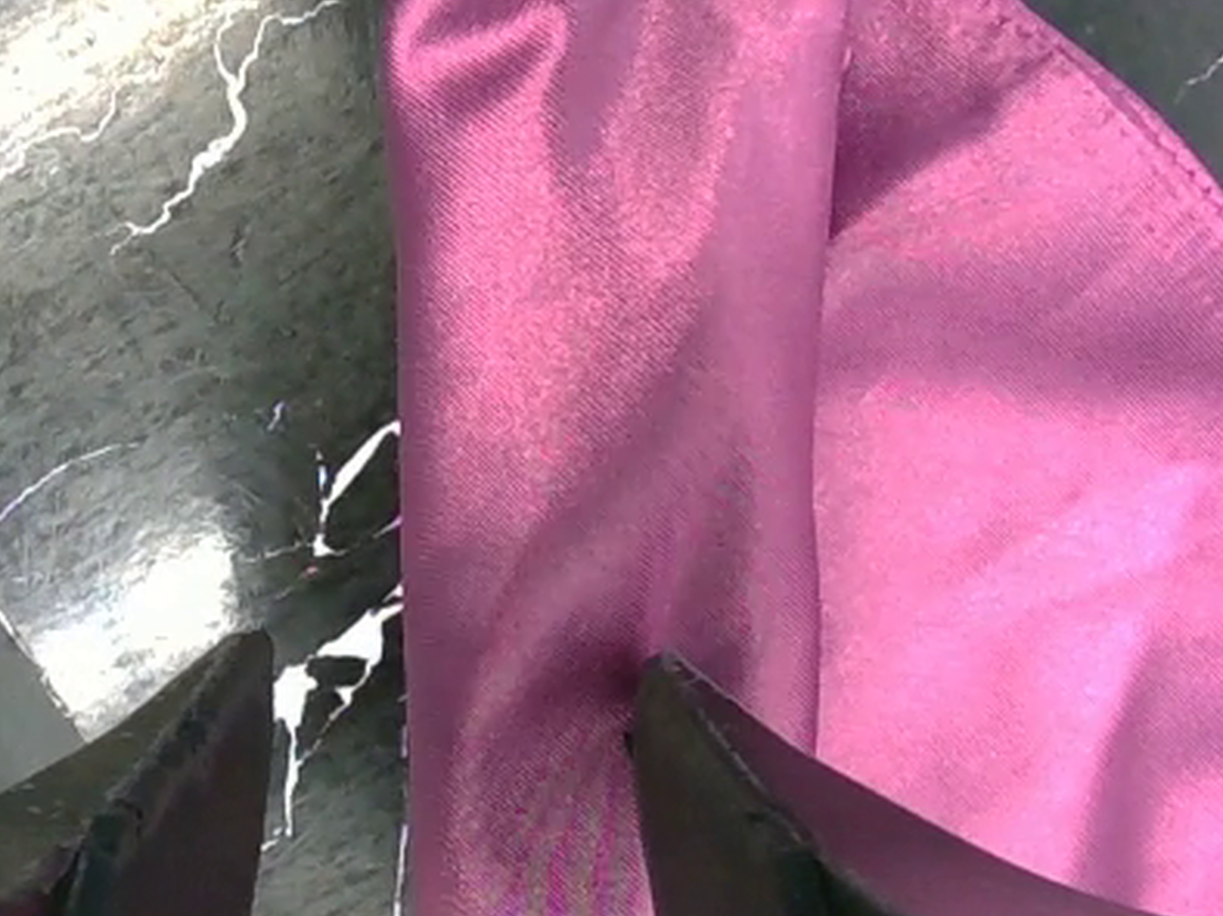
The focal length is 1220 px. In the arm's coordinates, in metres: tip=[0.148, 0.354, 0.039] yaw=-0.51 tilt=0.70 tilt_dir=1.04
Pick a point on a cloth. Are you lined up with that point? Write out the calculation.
Cloth: pixel (852, 367)
Going straight down, the gripper lands at: (438, 677)
Error right in the picture: about 0.058 m
Error up in the picture: about 0.036 m
Picture right, in the arm's axes = (cos(yaw), sin(yaw)) = (cos(-0.51), sin(-0.51)) = (0.873, -0.488)
Picture up, in the arm's axes = (-sin(yaw), cos(yaw)) = (0.488, 0.873)
Move = error right * picture right + error up * picture up = 0.058 * (0.873, -0.488) + 0.036 * (0.488, 0.873) = (0.068, 0.003) m
Target = tip + move = (0.148, 0.354) + (0.068, 0.003) = (0.216, 0.357) m
Distance to move = sqrt(0.068^2 + 0.003^2) = 0.068 m
Lined up (within 0.02 m)? 0.068 >= 0.02, so no
